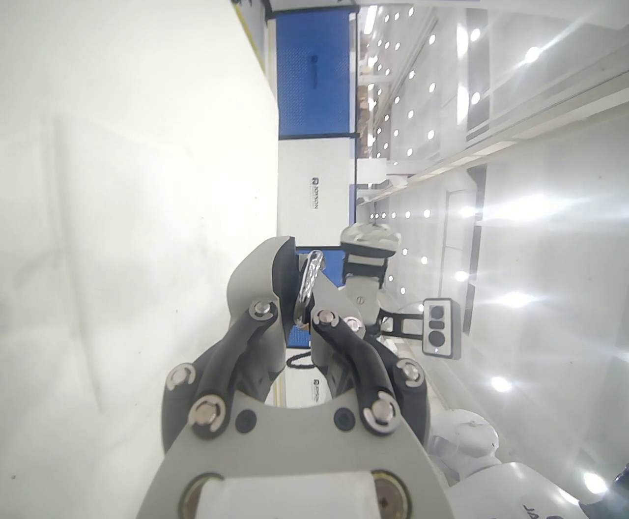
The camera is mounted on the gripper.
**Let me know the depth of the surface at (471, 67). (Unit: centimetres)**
369.5 centimetres or so.

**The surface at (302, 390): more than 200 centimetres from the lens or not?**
Yes

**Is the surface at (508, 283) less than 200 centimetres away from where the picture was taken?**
No

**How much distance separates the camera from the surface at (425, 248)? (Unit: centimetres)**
Approximately 562.7 centimetres.

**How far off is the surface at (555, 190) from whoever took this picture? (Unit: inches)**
107.7 inches.

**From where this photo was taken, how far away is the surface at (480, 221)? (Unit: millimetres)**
It's roughly 3962 millimetres from the lens.

